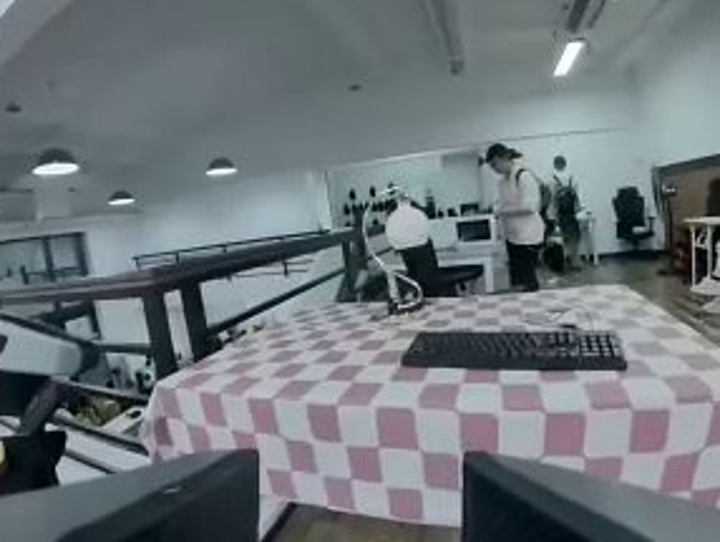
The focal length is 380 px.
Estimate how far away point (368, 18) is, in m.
4.02
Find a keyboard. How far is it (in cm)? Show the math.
Pixel: (512, 349)
Endpoints: (409, 350), (623, 350)
Apparent span = 623 - 409 = 214 px
Actual span: about 43.0 cm
Depth = focal length * actual span / apparent span = 380 * 43.0 / 214 = 76.4 cm
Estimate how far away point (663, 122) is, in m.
4.54
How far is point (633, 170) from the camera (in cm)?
551.6
